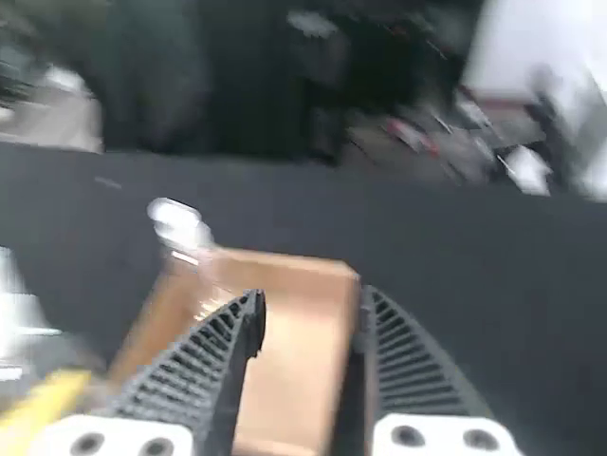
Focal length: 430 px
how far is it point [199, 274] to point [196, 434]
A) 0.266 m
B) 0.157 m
A
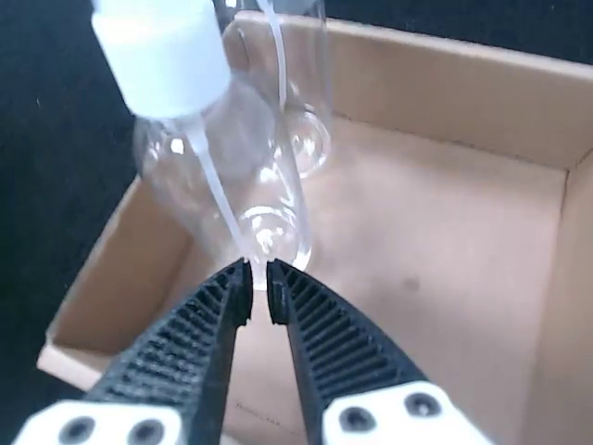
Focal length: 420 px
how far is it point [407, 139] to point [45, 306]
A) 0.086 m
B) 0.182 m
B
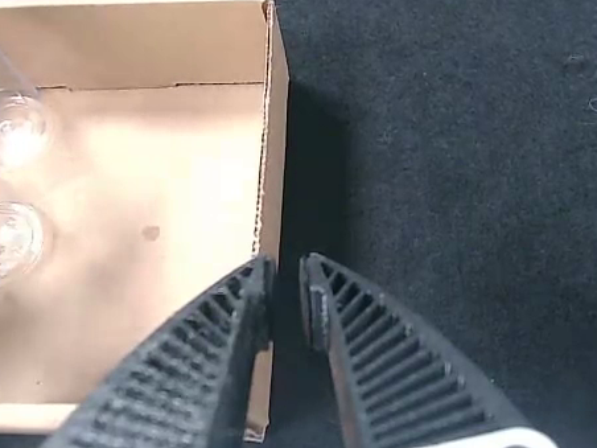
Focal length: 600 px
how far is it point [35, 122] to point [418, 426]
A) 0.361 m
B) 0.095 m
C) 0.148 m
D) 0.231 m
D
